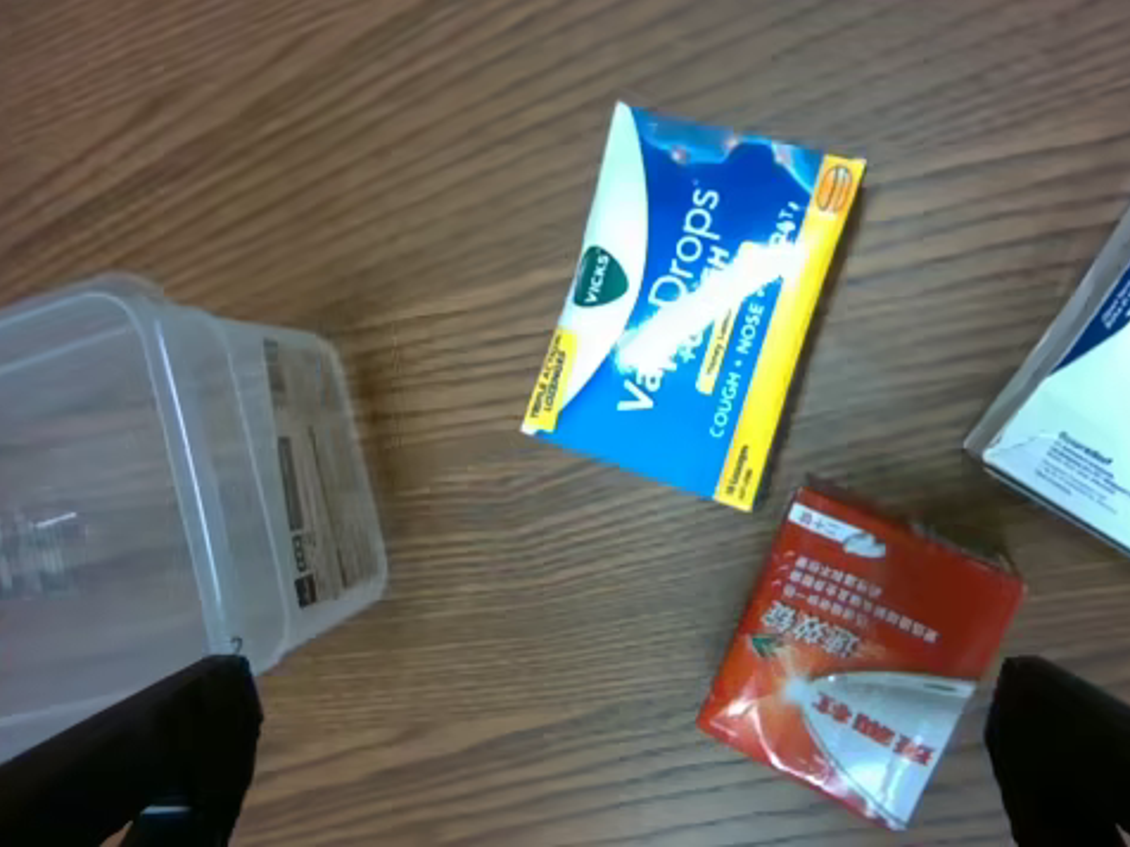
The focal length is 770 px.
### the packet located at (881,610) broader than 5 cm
Yes

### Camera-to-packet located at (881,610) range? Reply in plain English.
Around 23.0 cm.

